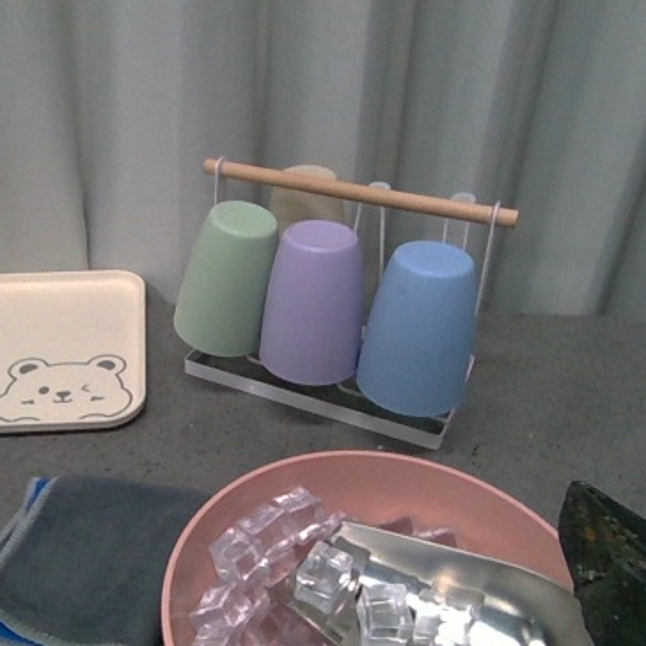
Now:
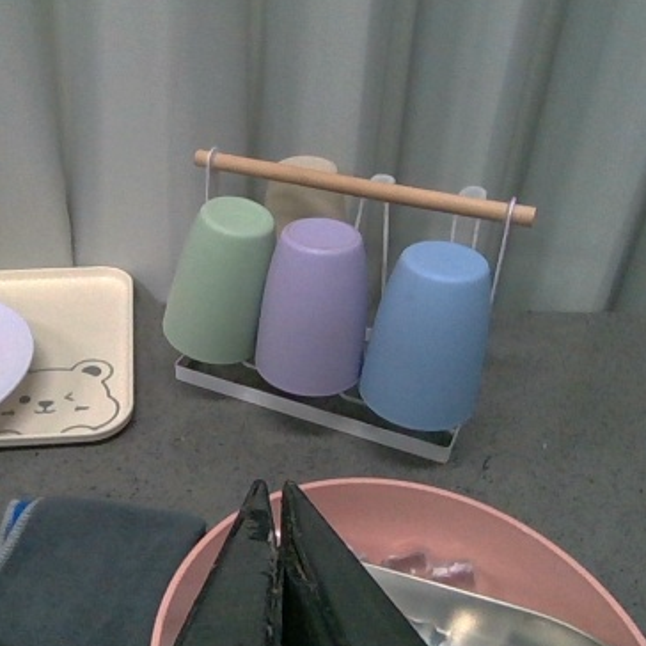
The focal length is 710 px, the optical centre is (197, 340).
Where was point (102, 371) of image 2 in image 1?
[115, 365]
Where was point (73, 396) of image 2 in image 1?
[89, 387]
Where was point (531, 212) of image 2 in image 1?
[514, 215]
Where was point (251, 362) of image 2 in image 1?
[255, 356]
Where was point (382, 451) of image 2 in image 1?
[378, 439]
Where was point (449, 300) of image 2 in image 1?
[437, 294]
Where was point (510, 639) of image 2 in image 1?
[485, 588]
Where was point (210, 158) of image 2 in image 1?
[218, 167]
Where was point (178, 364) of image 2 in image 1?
[187, 359]
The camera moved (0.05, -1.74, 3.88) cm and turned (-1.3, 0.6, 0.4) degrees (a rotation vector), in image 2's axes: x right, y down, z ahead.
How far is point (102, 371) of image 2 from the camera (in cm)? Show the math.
In image 1: (115, 365)
Lens distortion: small
With the camera's turn undone = (115, 365) rotated by (1.3, -0.6, -0.4) degrees = (108, 350)
Shift in y = 350 - 371 = -21 px
Pixels from centre = 350 - 340 = 10 px
Depth = (focal length * move down - pixels from centre * move ahead) / shift = (710 * (-1.74) - 10 * 3.88) / (-21) = (-1235.4 - 38.8) / (-21) = -1274.2 / (-21) = 60.7 cm
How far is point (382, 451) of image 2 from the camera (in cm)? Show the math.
In image 1: (378, 439)
Lens distortion: small
With the camera's turn undone = (378, 439) rotated by (1.3, -0.6, -0.4) degrees = (370, 421)
Shift in y = 421 - 451 = -30 px
Pixels from centre = 421 - 340 = 81 px
Depth = (focal length * move down - pixels from centre * move ahead) / shift = (710 * (-1.74) - 81 * 3.88) / (-30) = (-1235.4 - 314.28) / (-30) = -1549.68 / (-30) = 51.7 cm
